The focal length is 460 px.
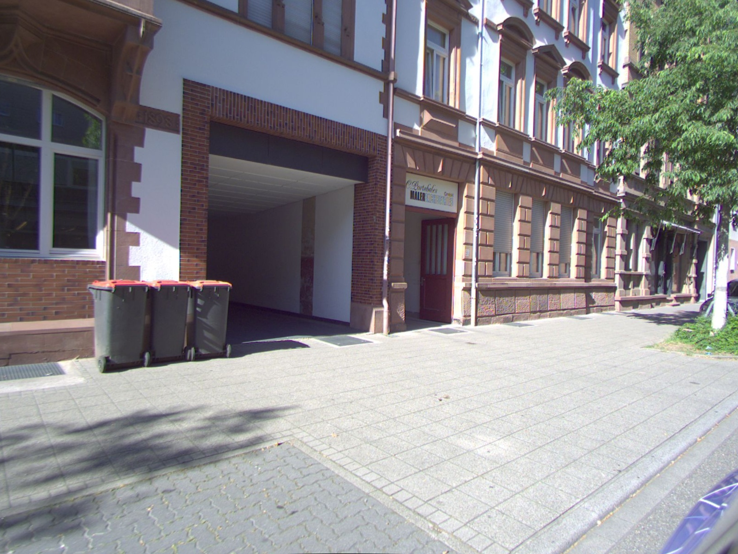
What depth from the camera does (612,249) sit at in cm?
1757

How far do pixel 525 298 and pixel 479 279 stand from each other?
2286mm

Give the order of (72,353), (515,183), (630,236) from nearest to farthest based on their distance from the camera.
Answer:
(72,353)
(515,183)
(630,236)

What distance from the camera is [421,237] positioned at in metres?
12.7

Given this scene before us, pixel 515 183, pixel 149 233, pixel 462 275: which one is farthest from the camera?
pixel 515 183

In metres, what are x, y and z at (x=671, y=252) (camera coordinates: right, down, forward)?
(14.77, -1.14, 23.12)

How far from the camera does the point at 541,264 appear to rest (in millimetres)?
14376

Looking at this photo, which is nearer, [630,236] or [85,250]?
[85,250]

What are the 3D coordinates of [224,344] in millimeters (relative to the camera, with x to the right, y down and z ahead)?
(-2042, 916, 6401)

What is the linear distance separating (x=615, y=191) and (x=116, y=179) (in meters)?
17.2

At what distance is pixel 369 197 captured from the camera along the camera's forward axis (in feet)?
31.4

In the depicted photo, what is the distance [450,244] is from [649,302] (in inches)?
501

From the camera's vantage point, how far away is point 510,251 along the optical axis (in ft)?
43.1

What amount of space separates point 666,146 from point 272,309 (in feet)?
32.7

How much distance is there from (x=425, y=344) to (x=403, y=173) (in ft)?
12.1

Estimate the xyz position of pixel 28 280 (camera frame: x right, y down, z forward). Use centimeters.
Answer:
(-428, 4, 556)

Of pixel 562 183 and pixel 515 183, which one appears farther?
pixel 562 183

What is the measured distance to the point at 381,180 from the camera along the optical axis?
30.9 feet

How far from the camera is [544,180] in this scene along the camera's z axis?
1364 centimetres

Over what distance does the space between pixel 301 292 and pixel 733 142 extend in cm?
921

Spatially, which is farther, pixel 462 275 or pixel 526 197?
pixel 526 197

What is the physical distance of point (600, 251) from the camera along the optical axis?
17663 millimetres

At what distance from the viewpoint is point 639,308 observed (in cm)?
1847
